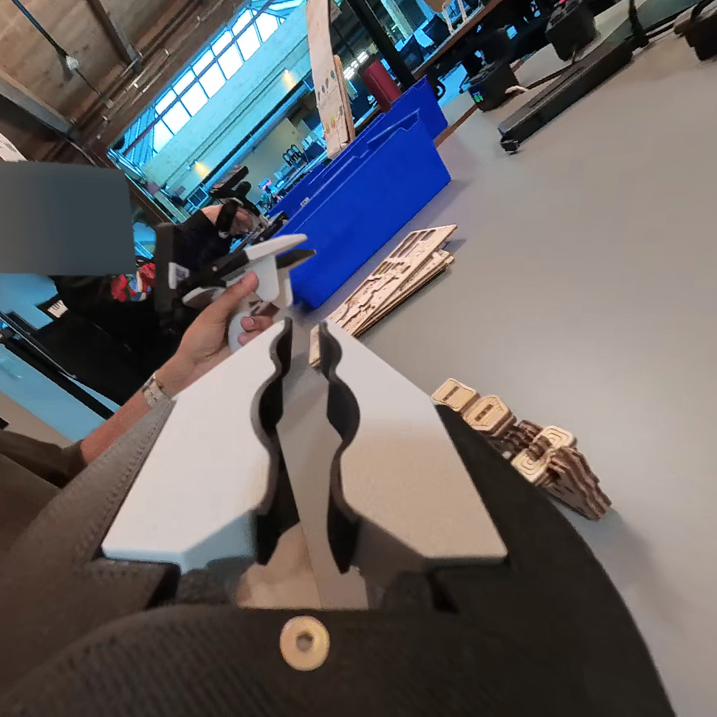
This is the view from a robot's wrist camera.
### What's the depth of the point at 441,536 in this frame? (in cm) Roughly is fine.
7 centimeters.

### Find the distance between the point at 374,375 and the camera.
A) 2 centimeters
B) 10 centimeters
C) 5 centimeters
B) 10 centimeters

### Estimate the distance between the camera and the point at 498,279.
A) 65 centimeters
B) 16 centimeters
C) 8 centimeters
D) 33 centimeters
D) 33 centimeters

